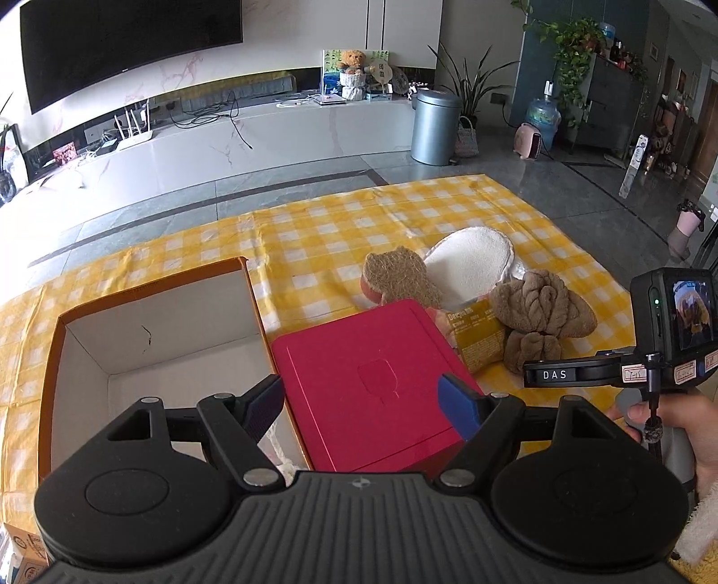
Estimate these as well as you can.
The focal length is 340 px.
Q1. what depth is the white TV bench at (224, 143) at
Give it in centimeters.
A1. 136.9 centimetres

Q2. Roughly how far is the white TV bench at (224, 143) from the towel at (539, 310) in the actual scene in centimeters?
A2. 153.5 centimetres

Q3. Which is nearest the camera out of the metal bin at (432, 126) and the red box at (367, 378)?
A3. The red box

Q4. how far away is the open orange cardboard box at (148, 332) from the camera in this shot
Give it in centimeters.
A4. 28.8 centimetres

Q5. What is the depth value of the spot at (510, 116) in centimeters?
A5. 210.5 centimetres

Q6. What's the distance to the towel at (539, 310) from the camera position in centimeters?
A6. 32.3 centimetres

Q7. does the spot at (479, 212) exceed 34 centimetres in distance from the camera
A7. Yes

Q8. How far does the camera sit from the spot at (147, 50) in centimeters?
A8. 97.4 centimetres

